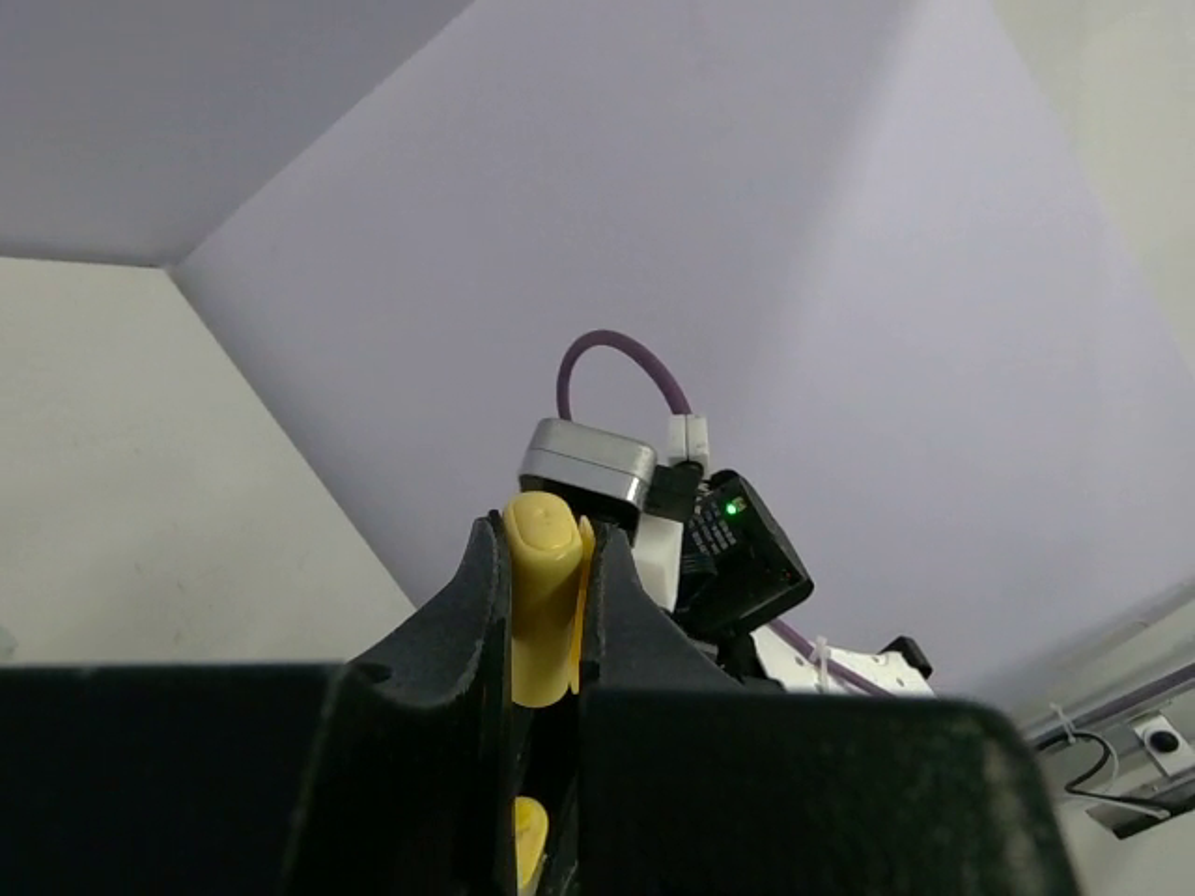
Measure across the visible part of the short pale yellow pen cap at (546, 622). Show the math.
Physical span ≈ 4.2 cm
Edge pixels: (540, 494), (551, 703)
Span in pixels = √((551 − 540)² + (703 − 494)²) = 209 px
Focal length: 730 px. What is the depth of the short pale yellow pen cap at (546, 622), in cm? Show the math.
Distance from the camera = focal length × physical span ÷ span in pixels = 730 × 4.2 ÷ 209 = 14.7 cm
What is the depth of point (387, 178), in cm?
81.5
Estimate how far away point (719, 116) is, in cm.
74.9
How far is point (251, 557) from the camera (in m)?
0.677
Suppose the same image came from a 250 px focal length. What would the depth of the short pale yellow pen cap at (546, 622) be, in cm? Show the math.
Distance from the camera = focal length × physical span ÷ span in pixels = 250 × 4.2 ÷ 209 = 5.0 cm
